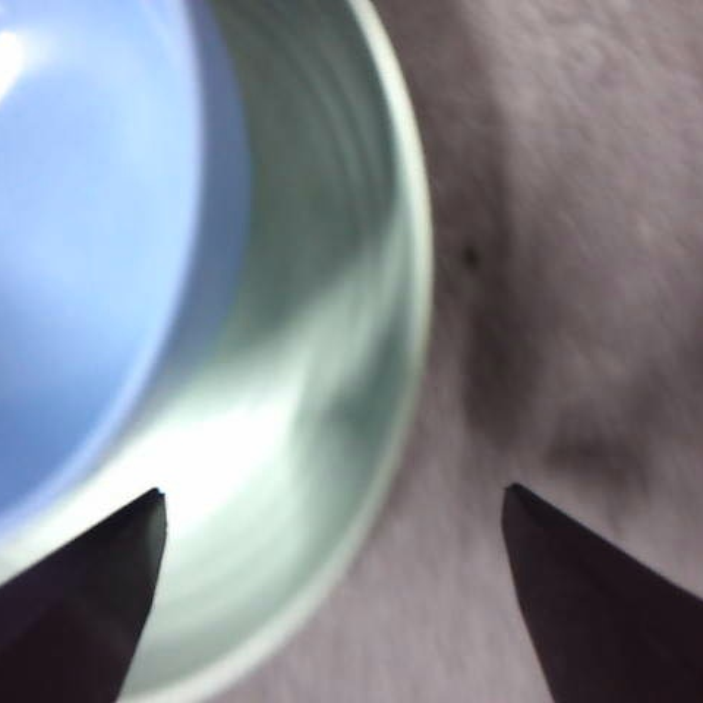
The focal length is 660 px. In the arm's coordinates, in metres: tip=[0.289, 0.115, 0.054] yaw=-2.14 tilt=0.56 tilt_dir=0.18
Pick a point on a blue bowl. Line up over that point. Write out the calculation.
Blue bowl: at (51, 160)
Going straight down, the gripper lands at: (344, 505)
Gap right in the image ≈ -0.084 m
Gap up in the image ≈ 0.078 m
Image right, in the arm's axes = (cos(yaw), sin(yaw)) = (cos(-2.14), sin(-2.14)) = (-0.539, -0.842)
Image up, in the arm's axes = (-sin(yaw), cos(yaw)) = (0.842, -0.539)
Move = gap right × image right + gap up × image up = -0.084 × (-0.539, -0.842) + 0.078 × (0.842, -0.539) = (0.111, 0.029) m
Target = tip + move = (0.289, 0.115) + (0.111, 0.029) = (0.400, 0.144) m
Length of the move = √(0.111² + 0.029²) = 0.115 m
Lined up before moving (within 0.02 m)? 0.115 ≥ 0.02, so no
